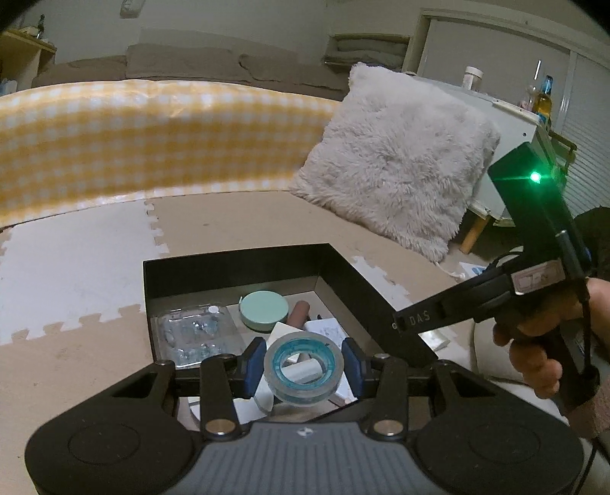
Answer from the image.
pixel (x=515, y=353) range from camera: 13.3 cm.
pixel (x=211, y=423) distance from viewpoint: 6.1 cm.
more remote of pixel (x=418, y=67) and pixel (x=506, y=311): Pixel (x=418, y=67).
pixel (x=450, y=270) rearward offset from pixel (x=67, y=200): 14.1 cm.
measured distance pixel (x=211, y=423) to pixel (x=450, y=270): 54.3 cm.
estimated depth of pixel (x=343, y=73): 178.6 cm.
